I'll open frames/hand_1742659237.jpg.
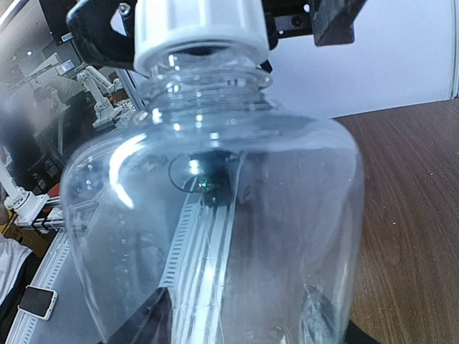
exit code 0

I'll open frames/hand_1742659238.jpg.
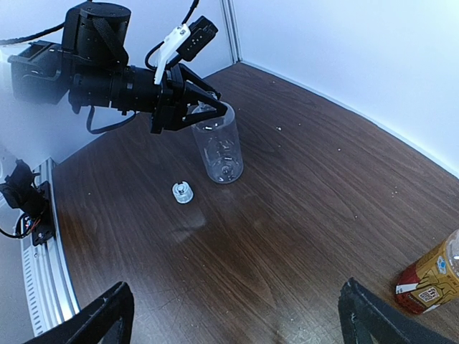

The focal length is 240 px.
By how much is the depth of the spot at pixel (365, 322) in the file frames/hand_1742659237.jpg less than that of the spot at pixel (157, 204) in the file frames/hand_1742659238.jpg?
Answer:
19.3cm
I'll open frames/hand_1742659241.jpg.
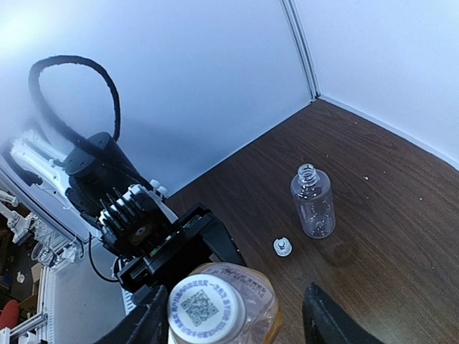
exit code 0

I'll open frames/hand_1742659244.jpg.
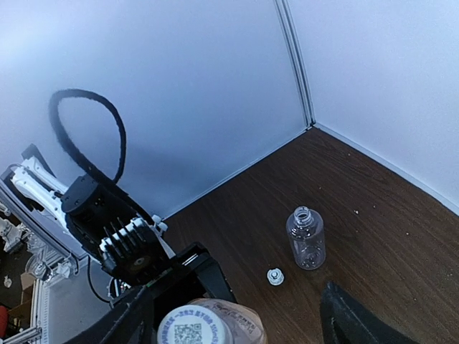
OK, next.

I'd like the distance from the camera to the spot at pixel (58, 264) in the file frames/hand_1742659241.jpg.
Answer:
70.6cm
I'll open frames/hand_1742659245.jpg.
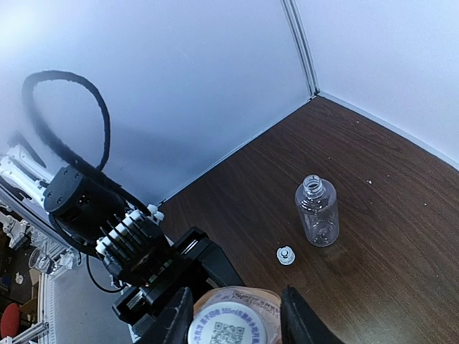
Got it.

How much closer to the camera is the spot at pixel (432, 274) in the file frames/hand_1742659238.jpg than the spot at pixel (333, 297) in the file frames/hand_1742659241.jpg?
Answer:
17.6cm
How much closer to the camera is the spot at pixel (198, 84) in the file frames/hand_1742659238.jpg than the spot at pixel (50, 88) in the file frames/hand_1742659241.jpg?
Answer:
15.5cm
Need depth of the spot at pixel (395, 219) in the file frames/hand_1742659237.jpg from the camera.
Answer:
34.1cm
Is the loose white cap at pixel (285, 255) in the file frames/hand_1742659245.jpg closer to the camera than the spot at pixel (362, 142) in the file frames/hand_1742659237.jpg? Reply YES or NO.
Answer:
YES
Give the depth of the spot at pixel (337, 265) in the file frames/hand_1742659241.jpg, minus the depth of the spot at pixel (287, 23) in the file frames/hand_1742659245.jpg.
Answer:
-24.8cm
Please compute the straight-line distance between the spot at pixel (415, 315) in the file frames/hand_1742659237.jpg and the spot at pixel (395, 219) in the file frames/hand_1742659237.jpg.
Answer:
16.7cm
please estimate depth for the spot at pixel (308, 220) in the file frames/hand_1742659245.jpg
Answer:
38.9cm
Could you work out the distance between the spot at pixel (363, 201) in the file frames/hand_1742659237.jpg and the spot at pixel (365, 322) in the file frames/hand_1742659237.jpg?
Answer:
21.6cm
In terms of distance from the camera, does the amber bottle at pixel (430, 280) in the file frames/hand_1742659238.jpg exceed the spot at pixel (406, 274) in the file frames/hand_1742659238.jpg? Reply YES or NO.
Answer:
NO
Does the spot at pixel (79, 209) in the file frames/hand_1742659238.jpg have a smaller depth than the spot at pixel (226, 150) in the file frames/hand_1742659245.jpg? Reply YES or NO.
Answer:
YES
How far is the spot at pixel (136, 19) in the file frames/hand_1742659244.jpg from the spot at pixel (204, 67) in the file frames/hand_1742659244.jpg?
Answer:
23.2cm
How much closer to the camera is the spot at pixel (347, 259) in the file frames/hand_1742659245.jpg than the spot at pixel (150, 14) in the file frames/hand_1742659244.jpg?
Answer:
9.5cm
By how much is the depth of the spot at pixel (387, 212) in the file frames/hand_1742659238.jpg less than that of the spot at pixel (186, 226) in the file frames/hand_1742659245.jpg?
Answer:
26.6cm
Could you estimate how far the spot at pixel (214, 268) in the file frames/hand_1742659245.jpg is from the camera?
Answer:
16.4cm
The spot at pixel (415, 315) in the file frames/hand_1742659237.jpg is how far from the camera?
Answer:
21.8cm
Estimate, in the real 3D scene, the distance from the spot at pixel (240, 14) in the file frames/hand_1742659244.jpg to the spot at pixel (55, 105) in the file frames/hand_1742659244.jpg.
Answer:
55.8cm
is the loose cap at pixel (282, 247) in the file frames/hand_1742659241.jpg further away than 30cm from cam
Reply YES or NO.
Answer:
YES
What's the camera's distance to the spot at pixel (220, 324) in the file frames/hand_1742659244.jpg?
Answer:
8.1cm
